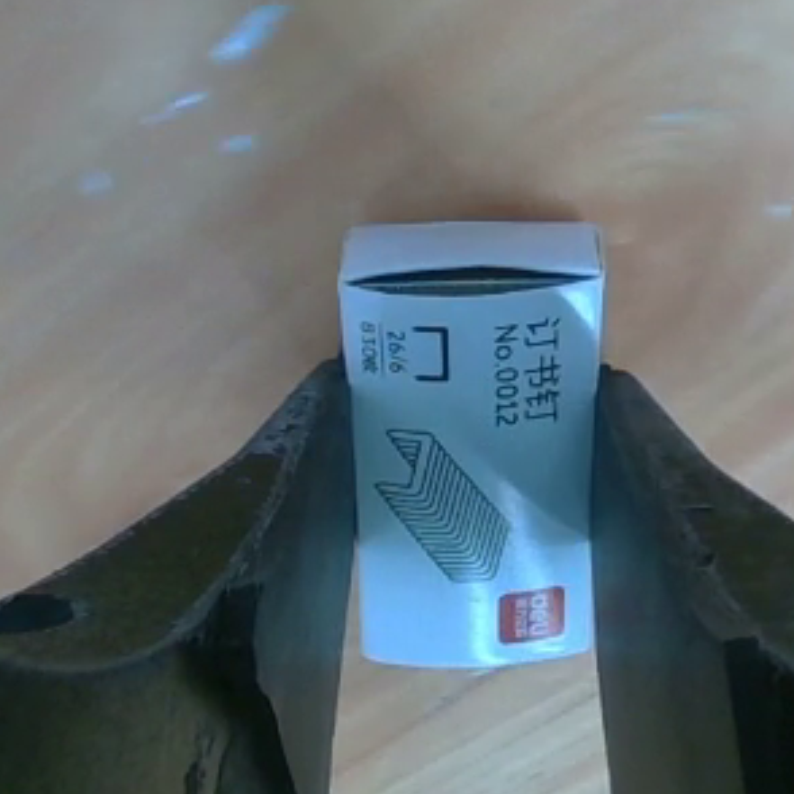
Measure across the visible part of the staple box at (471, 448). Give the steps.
Real size ≈ 5.6 cm
Endpoints: (471, 222), (471, 668)
Size in pixels = 668 − 222 = 446 px
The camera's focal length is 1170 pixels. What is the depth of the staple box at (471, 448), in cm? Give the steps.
Distance from the camera = focal length × real size / size in pixels = 1170 × 5.6 / 446 = 14.7 cm
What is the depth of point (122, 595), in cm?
7.7
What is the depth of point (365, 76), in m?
0.137
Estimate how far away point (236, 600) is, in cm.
7.7
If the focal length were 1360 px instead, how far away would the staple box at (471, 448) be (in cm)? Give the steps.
Distance from the camera = focal length × real size / size in pixels = 1360 × 5.6 / 446 = 17.1 cm
